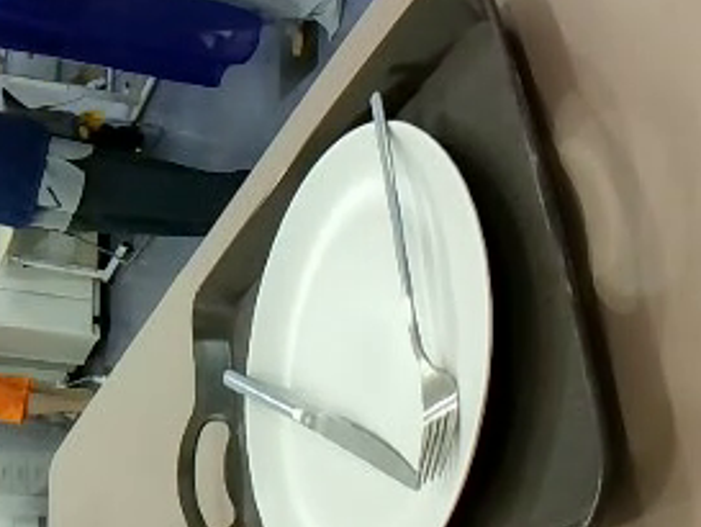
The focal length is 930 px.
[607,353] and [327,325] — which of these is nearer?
[607,353]

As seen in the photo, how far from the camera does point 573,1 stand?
40.6 cm

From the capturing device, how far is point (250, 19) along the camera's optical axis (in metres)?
2.35

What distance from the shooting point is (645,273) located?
1.141 ft

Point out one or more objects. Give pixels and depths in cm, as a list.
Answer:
- tray (545, 209): 37.1 cm
- plate (340, 312): 53.1 cm

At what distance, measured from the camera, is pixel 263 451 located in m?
0.57

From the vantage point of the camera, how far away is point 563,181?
15.65 inches

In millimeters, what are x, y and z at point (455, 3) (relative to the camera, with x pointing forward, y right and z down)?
(453, 54, -130)

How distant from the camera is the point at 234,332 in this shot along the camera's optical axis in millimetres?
697

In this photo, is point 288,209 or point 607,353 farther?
point 288,209

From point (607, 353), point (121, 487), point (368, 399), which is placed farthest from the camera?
point (121, 487)

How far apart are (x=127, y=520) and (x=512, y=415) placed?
2.034ft

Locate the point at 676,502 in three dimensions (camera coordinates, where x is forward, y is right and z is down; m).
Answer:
(0.314, 0.118, 0.083)

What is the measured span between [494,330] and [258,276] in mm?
279

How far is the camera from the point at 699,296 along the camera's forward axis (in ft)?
1.05

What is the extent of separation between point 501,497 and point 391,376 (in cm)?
10.3

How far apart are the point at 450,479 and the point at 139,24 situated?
203.0cm

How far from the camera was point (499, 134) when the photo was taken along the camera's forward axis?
436mm
